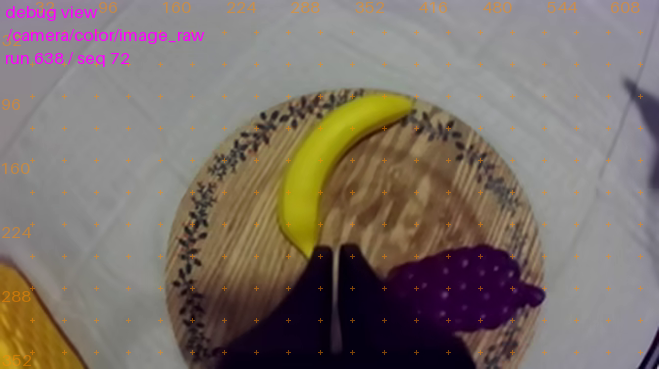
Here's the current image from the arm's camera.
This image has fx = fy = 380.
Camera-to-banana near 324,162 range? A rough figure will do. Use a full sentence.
The camera sees the banana near 324,162 at a depth of 12 inches.
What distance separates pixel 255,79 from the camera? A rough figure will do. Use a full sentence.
The distance between the lens and pixel 255,79 is 14 inches.
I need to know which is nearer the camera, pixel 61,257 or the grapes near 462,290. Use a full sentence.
Weighing pixel 61,257 against the grapes near 462,290 for camera distance, the nearer is the grapes near 462,290.
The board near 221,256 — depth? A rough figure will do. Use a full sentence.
The distance between the lens and the board near 221,256 is 12 inches.
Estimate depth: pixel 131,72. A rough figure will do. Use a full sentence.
Pixel 131,72 sits 15 inches from the camera.
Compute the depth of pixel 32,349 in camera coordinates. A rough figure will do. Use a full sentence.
By my estimate, pixel 32,349 is 10 inches from the camera.
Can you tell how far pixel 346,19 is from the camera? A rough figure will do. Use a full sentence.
Relative to the camera, pixel 346,19 sits at a depth of 15 inches.
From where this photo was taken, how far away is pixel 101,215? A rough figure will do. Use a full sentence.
In this image, the depth of pixel 101,215 is roughly 13 inches.
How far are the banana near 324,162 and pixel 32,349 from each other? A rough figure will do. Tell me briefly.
Straight-line distance, the banana near 324,162 to pixel 32,349: 13 inches.
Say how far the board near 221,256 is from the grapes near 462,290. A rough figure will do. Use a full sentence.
The board near 221,256 and the grapes near 462,290 sit about 8 inches from each other.
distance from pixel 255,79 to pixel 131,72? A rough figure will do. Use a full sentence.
As the crow flies, pixel 255,79 to pixel 131,72 is 6 inches.
